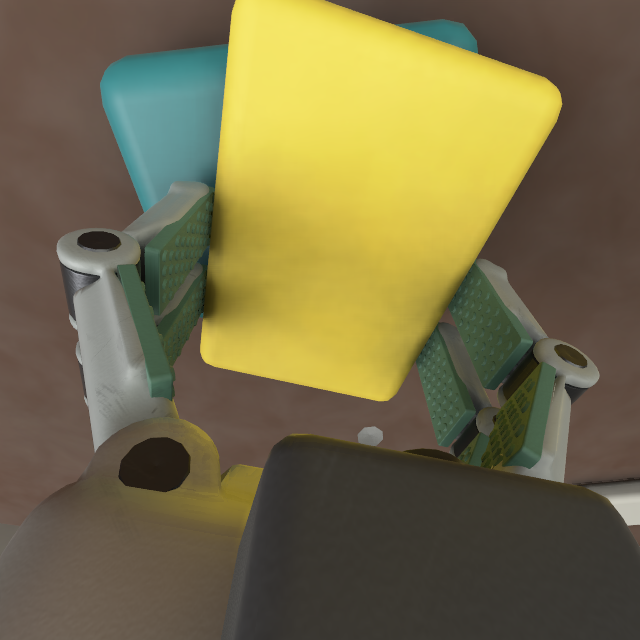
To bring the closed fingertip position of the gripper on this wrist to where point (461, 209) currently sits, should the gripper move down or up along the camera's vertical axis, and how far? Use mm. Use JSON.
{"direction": "up", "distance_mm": 25}

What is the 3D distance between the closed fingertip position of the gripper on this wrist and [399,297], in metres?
0.025

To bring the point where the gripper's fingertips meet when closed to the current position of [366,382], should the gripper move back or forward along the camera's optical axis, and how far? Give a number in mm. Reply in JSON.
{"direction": "forward", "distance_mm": 23}

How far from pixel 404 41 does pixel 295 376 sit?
0.387 ft

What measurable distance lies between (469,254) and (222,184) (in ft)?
0.265

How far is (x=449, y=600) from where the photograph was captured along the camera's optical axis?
0.075 feet

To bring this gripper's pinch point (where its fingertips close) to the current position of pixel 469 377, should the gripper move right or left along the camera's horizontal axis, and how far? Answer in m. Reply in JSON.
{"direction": "right", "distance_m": 0.048}

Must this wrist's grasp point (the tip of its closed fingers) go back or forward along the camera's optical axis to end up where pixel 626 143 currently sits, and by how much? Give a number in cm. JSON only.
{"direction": "forward", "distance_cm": 2.0}

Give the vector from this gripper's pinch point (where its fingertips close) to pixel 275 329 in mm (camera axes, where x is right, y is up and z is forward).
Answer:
(-20, -12, 7)

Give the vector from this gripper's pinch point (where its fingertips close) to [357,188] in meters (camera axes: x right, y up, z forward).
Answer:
(0.008, 0.030, -0.026)

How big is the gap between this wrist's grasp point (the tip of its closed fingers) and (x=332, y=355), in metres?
0.027

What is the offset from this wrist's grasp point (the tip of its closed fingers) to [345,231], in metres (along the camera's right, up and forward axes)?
(0.005, 0.020, -0.018)

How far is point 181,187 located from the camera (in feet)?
0.372

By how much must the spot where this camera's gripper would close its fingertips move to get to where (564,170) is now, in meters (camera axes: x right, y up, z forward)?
(0.104, 0.057, 0.027)

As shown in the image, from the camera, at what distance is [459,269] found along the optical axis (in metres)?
0.125

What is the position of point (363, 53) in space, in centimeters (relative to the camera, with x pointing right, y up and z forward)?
(1.0, 6.4, 9.0)

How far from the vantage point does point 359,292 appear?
0.132 metres

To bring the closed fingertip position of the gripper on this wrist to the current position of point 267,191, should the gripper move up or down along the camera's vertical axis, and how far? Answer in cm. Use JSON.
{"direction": "up", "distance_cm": 3.0}

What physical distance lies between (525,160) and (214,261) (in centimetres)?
9.9

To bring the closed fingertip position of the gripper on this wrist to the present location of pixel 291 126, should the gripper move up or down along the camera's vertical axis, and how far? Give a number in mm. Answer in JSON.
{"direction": "up", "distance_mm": 44}
